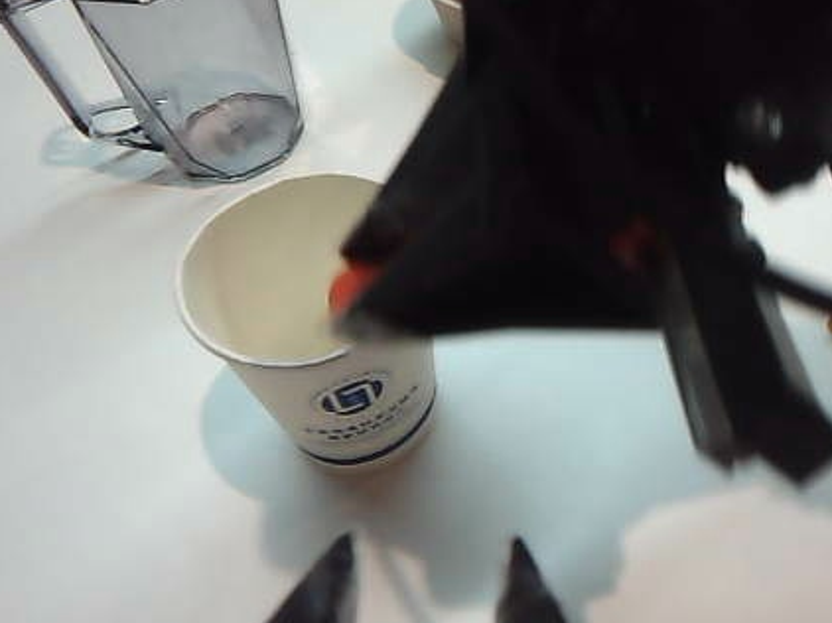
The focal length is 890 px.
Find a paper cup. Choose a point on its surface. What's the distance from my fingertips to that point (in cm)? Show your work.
Where the fingertips would meet: pixel (428, 574), depth ~ 9.5 cm
Paper cup: pixel (351, 401), depth ~ 26.2 cm
Ahead = object depth - fingertip depth = 26.2 - 9.5 = 16.7 cm
Right of the fingertips ~ -3.9 cm
Down from the fingertips ~ 1.7 cm
Distance = sqrt(ahead**2 + right**2 + down**2) = sqrt(16.7**2 + (-3.9)**2 + 1.7**2) = 17.2 cm
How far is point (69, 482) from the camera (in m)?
0.314
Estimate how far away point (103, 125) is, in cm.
40.4
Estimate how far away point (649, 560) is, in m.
0.280
